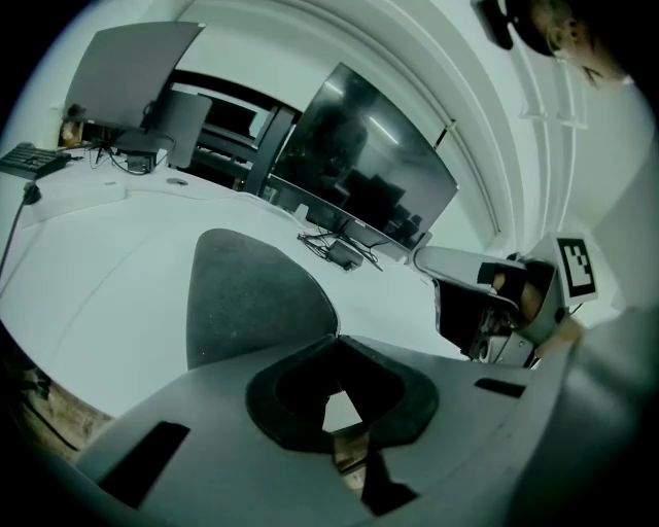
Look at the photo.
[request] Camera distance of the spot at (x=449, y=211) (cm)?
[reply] 108.4 cm
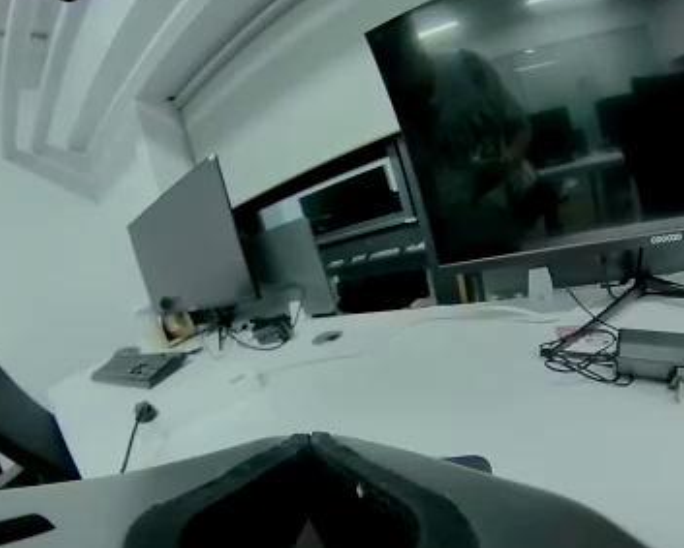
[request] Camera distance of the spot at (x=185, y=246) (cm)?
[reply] 74.7 cm
